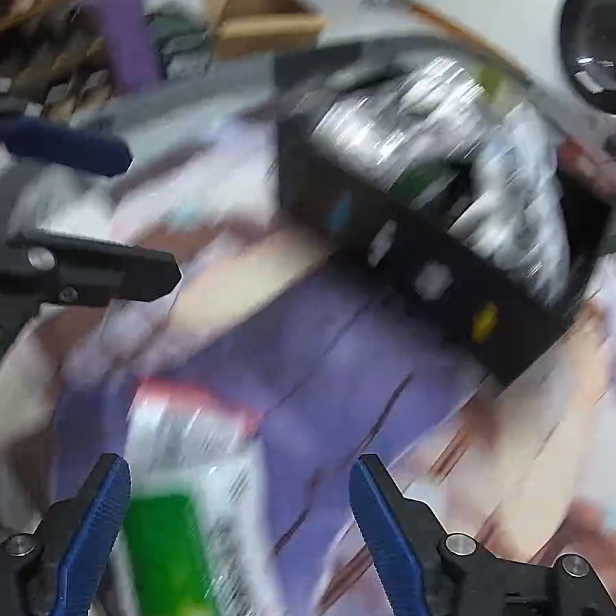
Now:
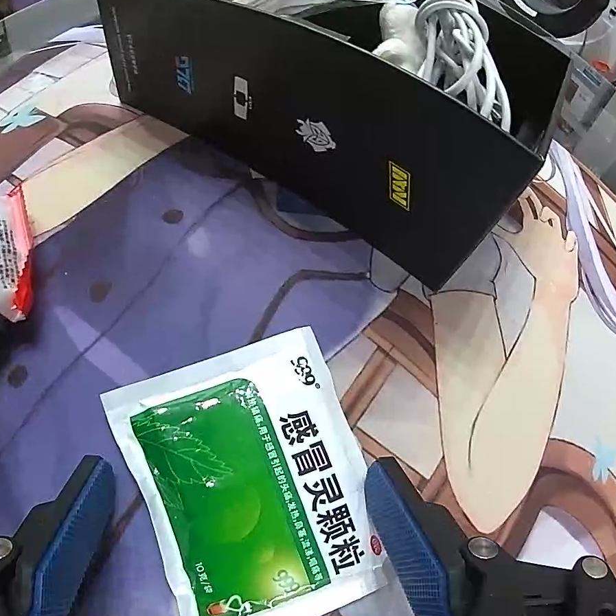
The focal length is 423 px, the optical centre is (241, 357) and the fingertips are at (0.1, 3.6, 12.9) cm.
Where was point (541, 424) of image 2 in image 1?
[566, 488]
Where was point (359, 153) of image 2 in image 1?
[456, 302]
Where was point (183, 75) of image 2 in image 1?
[332, 215]
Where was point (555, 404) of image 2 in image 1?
[579, 474]
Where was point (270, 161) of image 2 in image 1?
[399, 282]
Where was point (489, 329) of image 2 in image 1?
[536, 419]
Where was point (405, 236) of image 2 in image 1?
[488, 350]
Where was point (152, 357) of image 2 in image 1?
[311, 432]
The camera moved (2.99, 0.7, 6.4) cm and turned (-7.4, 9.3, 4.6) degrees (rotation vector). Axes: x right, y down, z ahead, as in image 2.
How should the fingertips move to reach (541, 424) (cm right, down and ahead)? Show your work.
In image 1: (566, 488)
Lens distortion: too large to triangulate
Estimated depth ≈ 12.7 cm
Right of the camera ≈ 11.2 cm
Down from the camera ≈ 2.5 cm
From the fingertips = (right, down, depth) - fingertips = (11.2, 2.5, 12.7) - (0.1, 3.6, 12.9) = (11.1, -1.1, -0.2) cm
If I closed now, would that point be between the fingertips? no
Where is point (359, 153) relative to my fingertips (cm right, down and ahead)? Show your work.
In image 1: (456, 302)
Lens distortion: too large to triangulate
Estimated depth ≈ 11.7 cm
Right of the camera ≈ 3.7 cm
Down from the camera ≈ -6.3 cm
From the fingertips = (right, down, depth) - fingertips = (3.7, -6.3, 11.7) - (0.1, 3.6, 12.9) = (3.6, -9.9, -1.2) cm
If I closed now, would that point be between the fingertips? no
